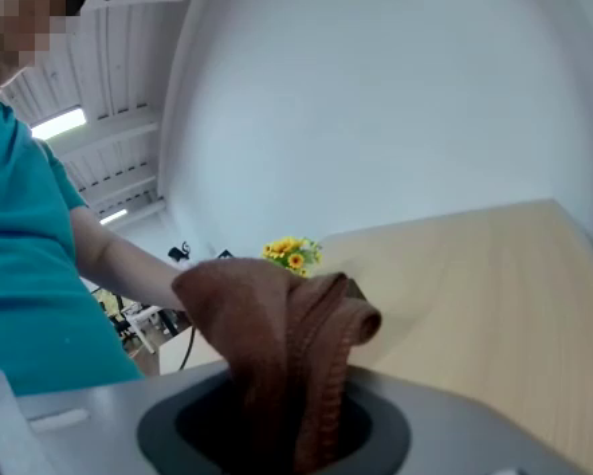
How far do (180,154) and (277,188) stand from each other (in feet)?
5.440

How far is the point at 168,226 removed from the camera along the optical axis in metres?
4.165

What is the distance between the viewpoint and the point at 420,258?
48.6cm

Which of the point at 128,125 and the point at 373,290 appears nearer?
the point at 373,290

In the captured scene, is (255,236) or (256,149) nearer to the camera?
(256,149)

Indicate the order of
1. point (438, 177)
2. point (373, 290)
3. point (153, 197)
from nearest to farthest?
point (373, 290), point (438, 177), point (153, 197)

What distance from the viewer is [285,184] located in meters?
1.257

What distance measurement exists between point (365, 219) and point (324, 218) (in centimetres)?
26.2

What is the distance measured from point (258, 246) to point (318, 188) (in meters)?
0.963

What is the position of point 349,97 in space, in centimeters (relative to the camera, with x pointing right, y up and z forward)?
(22.6, 58.1, 76.0)

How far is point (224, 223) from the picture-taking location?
7.061 ft

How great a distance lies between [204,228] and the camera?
2.697m

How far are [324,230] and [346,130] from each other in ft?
1.848

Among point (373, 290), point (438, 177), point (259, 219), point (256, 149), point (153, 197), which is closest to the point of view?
point (373, 290)

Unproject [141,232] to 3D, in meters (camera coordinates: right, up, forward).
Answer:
(-3.459, 0.180, 3.809)

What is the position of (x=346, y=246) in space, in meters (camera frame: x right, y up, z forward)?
(0.210, -0.035, 0.841)

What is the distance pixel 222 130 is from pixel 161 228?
3707mm

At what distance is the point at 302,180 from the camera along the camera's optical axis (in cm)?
115.2

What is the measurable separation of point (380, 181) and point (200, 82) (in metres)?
1.539

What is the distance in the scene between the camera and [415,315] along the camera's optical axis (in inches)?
12.07

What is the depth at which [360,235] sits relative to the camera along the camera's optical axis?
3.000ft

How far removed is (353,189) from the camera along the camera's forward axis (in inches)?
37.67

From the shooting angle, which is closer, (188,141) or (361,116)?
(361,116)
